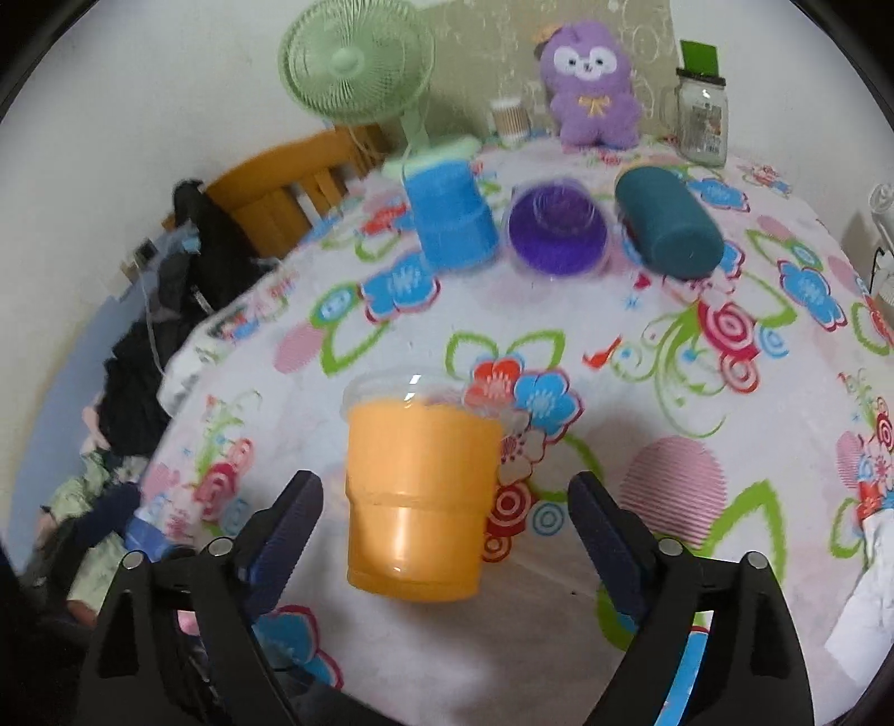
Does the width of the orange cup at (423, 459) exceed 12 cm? nope
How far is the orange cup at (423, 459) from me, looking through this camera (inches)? 4.4 in
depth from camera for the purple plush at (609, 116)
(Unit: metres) 0.328 m
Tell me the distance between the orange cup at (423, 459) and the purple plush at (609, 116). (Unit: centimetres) 50.8 cm
